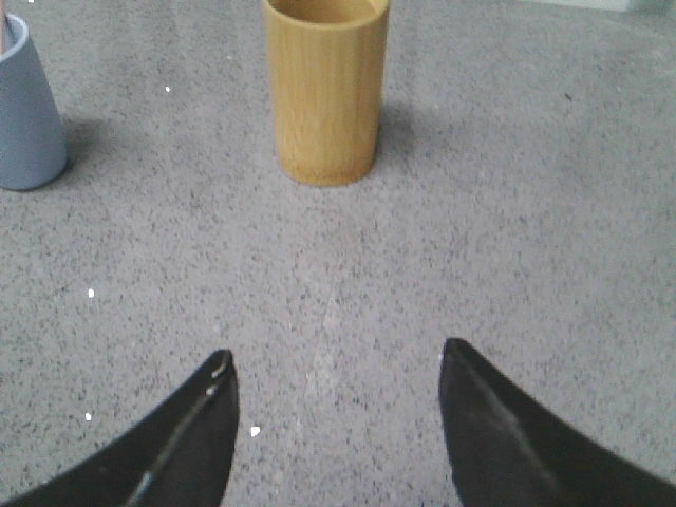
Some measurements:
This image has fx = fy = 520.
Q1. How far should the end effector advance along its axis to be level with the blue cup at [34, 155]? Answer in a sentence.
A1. To be level with the blue cup at [34, 155], the gripper must still advance 262 mm.

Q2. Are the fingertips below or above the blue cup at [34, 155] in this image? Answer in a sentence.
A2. The fingertips appear below the blue cup at [34, 155] in the image.

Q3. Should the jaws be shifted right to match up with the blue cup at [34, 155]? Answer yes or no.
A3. No.

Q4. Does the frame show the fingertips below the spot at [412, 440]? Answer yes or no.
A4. No.

